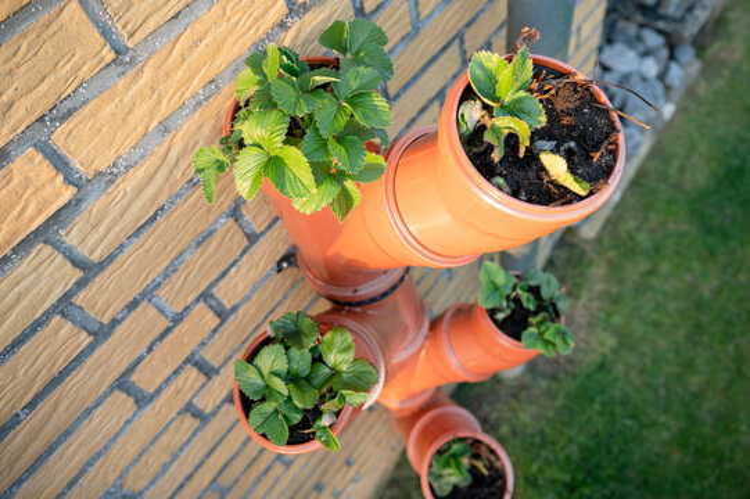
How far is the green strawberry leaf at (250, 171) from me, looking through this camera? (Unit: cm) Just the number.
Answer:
46.2
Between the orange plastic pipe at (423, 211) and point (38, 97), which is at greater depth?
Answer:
orange plastic pipe at (423, 211)
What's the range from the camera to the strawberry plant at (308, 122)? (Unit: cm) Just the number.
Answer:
50.2
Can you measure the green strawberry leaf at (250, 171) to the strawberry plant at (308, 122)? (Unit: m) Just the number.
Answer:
0.070
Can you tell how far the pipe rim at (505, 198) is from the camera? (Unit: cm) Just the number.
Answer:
43.0
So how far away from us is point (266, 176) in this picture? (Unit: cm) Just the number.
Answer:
47.8
